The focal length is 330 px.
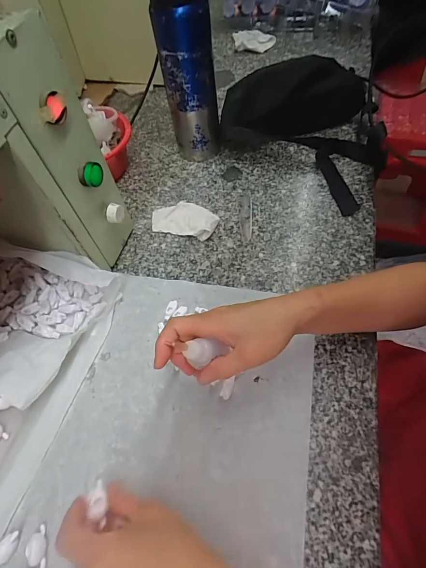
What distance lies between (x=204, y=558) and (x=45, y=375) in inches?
9.57

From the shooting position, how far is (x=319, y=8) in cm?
78.6

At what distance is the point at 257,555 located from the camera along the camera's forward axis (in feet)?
0.973

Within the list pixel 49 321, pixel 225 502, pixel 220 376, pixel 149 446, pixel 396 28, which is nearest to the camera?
pixel 220 376

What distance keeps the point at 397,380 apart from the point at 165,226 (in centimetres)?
40.5

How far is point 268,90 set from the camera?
1.756 ft

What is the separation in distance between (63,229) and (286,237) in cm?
30.5

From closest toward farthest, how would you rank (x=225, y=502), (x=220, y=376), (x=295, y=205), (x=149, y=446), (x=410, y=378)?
(x=220, y=376) < (x=225, y=502) < (x=149, y=446) < (x=410, y=378) < (x=295, y=205)

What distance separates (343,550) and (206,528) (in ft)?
0.408

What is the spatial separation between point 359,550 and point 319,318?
20.9cm

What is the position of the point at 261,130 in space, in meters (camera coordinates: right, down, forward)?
(0.082, -0.262, 0.556)

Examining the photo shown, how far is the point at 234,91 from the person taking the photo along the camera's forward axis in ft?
1.915

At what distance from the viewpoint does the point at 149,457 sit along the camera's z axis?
34.8cm

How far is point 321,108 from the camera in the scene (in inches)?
22.81

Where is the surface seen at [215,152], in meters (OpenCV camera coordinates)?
(0.005, -0.241, 0.597)

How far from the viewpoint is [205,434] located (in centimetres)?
35.3

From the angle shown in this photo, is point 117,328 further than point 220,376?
Yes

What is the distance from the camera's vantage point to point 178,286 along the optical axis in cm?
45.6

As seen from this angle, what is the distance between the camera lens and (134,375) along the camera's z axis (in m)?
0.398

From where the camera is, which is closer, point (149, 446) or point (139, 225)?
point (149, 446)

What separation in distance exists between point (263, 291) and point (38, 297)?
298 millimetres

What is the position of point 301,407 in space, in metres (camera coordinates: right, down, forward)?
(0.097, 0.136, 0.360)

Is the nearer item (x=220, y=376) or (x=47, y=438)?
(x=220, y=376)
